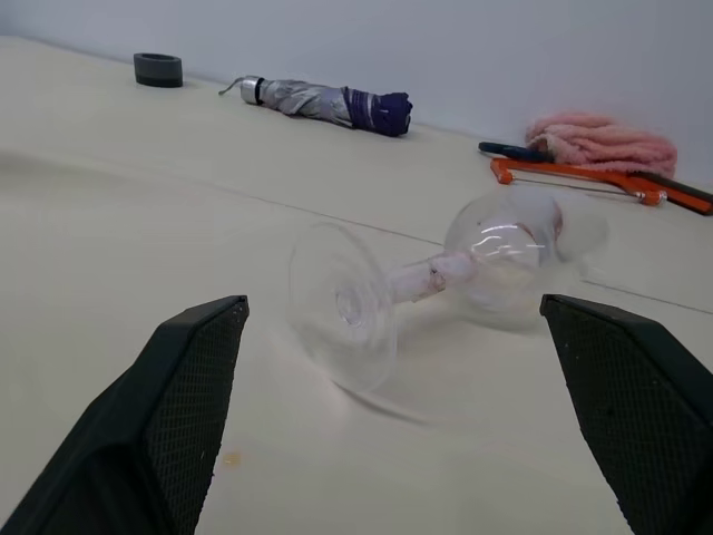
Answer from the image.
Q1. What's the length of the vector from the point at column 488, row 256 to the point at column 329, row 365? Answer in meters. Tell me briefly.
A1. My estimate is 0.100 m.

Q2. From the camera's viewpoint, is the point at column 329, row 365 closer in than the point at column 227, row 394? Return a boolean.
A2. False

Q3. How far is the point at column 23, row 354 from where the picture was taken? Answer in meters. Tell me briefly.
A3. 0.175 m, roughly.

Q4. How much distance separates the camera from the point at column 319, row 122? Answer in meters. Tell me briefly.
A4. Somewhere near 0.583 m.

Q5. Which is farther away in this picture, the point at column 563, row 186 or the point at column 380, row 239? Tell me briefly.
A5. It's the point at column 563, row 186.

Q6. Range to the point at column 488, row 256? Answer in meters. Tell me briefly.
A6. Estimated at 0.228 m.

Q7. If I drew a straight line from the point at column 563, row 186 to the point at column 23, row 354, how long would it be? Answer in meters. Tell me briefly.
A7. Around 0.517 m, point to point.

